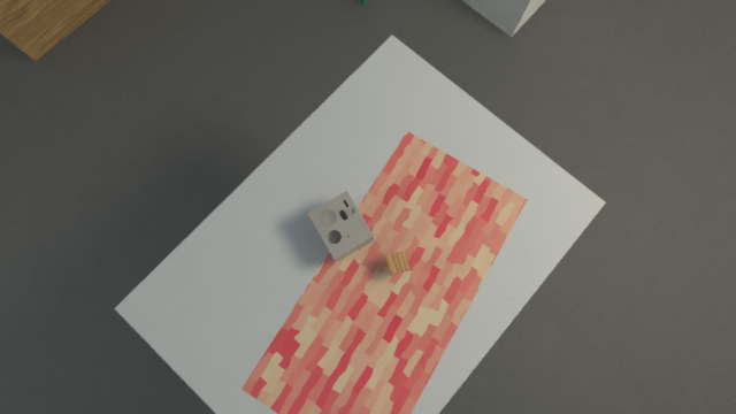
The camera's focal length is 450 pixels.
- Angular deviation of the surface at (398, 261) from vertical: 90 deg
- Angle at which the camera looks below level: 76 deg
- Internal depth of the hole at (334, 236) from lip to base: 2.0 cm
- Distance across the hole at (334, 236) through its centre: 2.9 cm
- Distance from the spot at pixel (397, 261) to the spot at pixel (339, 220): 15.0 cm
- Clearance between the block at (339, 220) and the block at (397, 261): 4.6 cm
